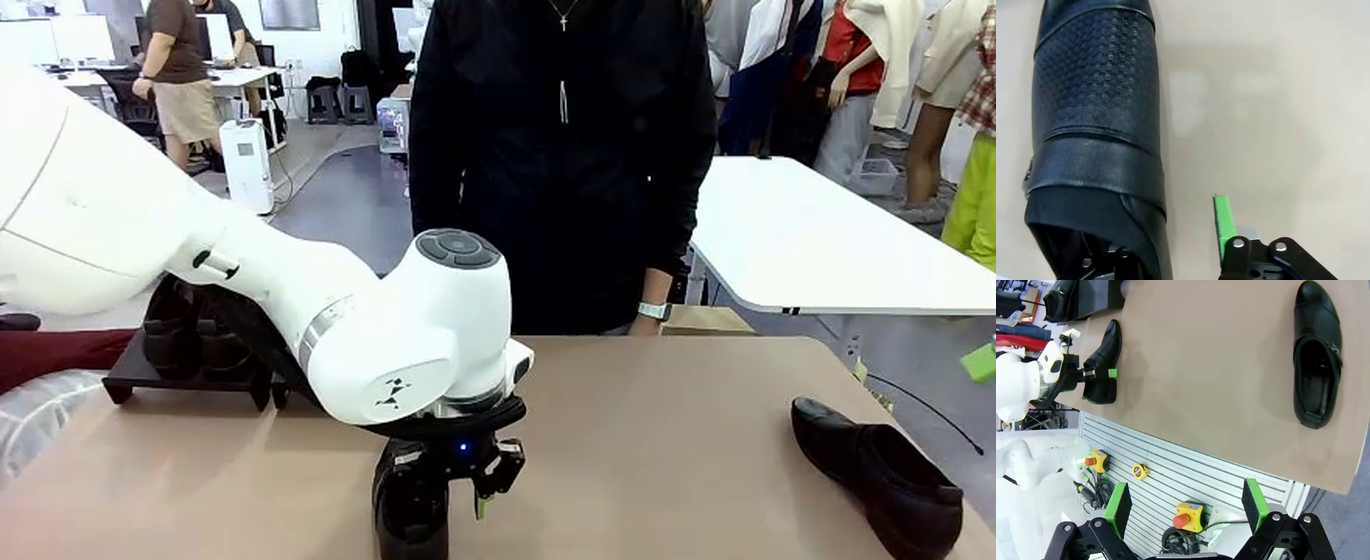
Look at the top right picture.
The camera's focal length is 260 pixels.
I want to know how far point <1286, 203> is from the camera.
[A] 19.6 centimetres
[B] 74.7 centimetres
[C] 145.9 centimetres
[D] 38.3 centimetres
A

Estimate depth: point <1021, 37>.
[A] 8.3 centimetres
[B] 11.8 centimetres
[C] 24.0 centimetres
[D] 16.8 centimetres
D

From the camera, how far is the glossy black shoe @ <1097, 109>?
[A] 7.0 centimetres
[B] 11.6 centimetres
B

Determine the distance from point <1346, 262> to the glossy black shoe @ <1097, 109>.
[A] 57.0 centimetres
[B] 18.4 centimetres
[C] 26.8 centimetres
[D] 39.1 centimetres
C

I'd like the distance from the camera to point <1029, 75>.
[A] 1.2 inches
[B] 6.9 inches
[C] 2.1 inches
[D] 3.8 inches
B

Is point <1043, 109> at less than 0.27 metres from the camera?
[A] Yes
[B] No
A

